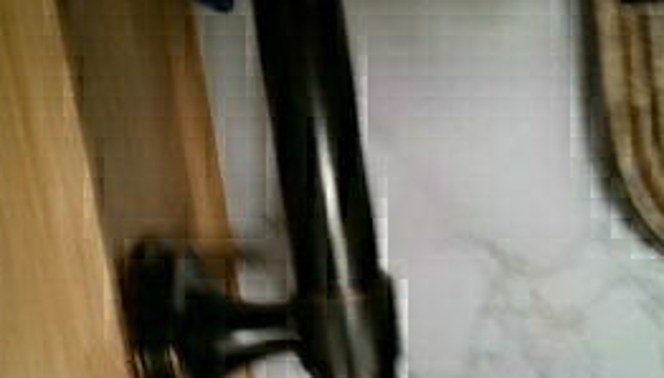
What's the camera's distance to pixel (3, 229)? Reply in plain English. Somewhere near 0.141 meters.
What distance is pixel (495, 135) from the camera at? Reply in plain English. Roughly 0.265 meters.
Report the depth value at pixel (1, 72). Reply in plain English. Depth: 0.139 meters.
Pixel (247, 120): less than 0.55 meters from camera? yep
